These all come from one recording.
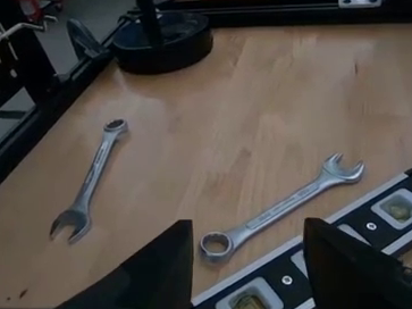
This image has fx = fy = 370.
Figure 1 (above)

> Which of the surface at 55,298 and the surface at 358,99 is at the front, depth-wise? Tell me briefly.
the surface at 55,298
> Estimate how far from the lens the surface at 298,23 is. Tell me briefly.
About 0.501 meters.
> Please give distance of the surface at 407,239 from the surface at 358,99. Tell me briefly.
About 0.175 meters.
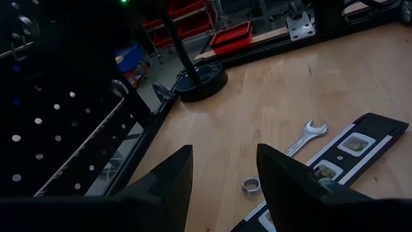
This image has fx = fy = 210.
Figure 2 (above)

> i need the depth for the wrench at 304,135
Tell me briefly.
Roughly 0.280 meters.
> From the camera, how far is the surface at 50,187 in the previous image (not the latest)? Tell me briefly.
0.323 meters from the camera.
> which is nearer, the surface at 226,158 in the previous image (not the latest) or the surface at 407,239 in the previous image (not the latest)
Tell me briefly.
The surface at 407,239 in the previous image (not the latest), by the look of it.
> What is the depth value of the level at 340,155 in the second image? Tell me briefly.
0.224 meters, roughly.
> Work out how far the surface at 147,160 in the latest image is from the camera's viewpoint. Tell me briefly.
Roughly 0.386 meters.
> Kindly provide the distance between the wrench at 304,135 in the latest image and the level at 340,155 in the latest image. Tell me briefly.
My estimate is 0.059 meters.
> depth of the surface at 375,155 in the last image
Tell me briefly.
The camera is 0.212 meters from the surface at 375,155 in the last image.
